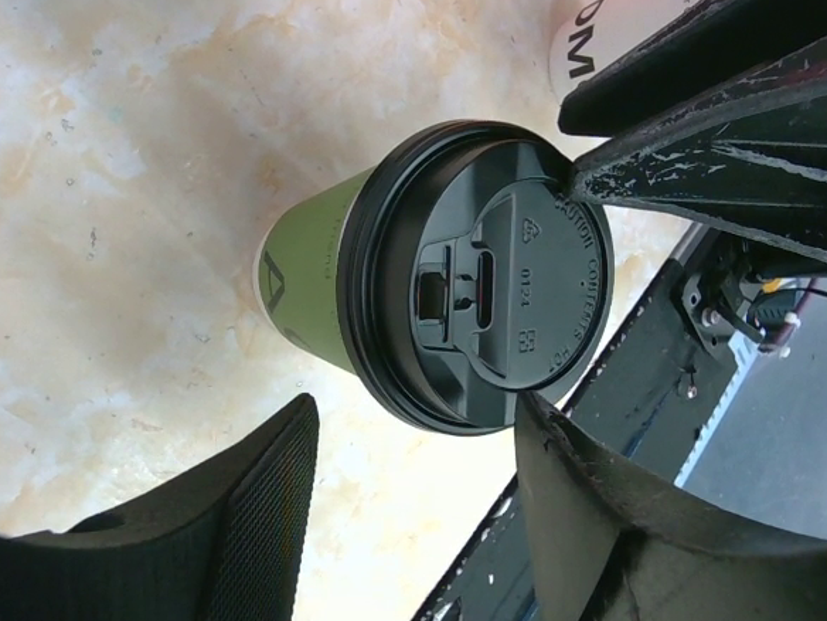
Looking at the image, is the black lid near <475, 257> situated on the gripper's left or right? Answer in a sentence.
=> To bring the tool in line with the black lid near <475, 257>, nudge it right.
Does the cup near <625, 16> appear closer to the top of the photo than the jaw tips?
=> Yes.
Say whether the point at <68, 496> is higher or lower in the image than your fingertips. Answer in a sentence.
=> The point at <68, 496> is lower in the image.
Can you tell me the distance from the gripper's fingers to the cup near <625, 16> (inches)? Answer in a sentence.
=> Measured from the fingertips, the cup near <625, 16> is 9.6 in away.
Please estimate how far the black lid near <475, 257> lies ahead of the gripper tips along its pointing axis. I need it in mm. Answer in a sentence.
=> In the gripper's forward direction, the gap from the tips to the black lid near <475, 257> measures 36 mm.
